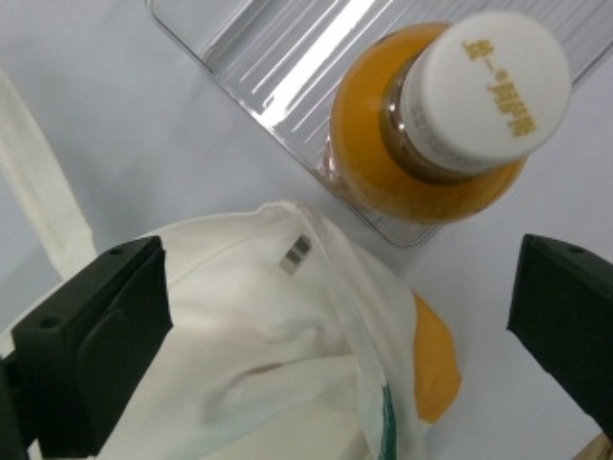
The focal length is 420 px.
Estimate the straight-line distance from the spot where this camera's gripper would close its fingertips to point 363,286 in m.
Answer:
0.07

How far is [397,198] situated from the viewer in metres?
0.11

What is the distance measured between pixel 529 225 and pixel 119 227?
0.25m

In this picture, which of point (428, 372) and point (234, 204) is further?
point (234, 204)

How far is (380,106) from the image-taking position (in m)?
0.11

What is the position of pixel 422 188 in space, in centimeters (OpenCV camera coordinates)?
(3.0, -1.1, 10.8)

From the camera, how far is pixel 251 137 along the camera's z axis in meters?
0.25

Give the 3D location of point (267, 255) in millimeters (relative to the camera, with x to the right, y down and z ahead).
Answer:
(-19, 13, 204)

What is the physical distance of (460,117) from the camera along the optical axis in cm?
8.0

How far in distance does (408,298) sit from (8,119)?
205mm

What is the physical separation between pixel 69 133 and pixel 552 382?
13.17 inches

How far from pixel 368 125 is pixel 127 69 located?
196 millimetres

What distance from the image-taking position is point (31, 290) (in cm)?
25.8

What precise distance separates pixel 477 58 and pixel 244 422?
0.500 ft

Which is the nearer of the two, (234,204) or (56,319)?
(56,319)

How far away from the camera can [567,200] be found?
0.25 metres

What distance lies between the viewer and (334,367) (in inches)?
7.10

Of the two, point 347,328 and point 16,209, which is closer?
point 347,328

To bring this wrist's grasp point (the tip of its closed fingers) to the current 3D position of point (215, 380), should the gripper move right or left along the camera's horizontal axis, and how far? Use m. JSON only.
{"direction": "left", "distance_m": 0.045}

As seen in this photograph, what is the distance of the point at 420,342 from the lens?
192 mm

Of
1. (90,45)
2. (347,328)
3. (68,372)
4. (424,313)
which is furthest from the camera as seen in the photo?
(90,45)

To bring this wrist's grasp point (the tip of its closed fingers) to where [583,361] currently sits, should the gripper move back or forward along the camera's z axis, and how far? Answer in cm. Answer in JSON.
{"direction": "back", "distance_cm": 3.6}

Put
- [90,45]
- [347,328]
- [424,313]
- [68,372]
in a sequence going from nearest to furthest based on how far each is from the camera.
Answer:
[68,372], [347,328], [424,313], [90,45]

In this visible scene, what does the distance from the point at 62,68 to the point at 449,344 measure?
0.27 meters

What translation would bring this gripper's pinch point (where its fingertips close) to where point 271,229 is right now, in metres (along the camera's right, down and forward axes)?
(-0.024, -0.008, 0.081)

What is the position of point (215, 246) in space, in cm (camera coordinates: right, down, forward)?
(-4.4, 0.8, 20.3)

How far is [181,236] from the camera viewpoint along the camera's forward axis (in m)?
0.20
